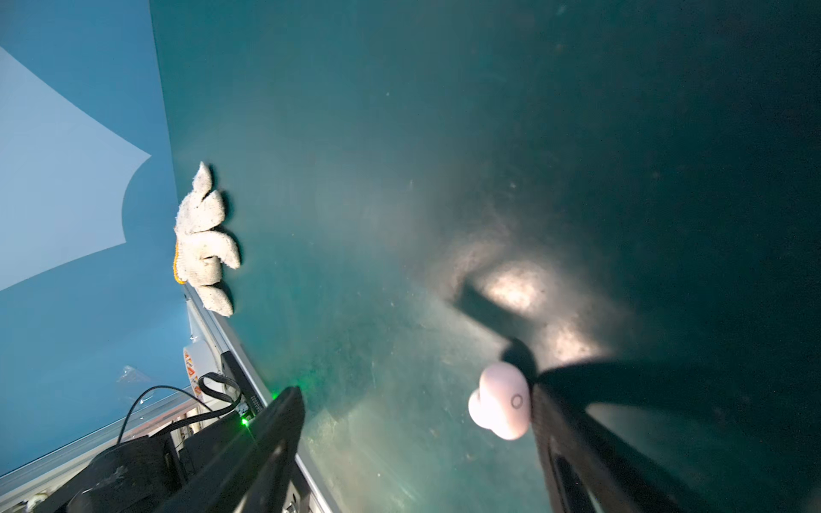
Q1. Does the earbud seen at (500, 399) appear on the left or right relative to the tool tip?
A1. right

